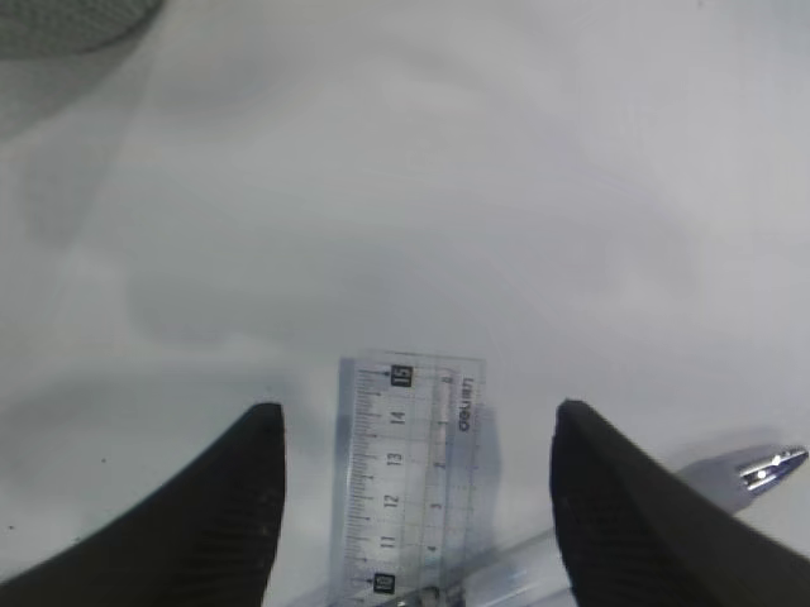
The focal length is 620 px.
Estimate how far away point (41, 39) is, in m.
0.156
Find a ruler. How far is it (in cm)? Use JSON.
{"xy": [411, 405], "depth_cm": 16.2}
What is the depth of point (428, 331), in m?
0.162
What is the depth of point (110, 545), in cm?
7.3
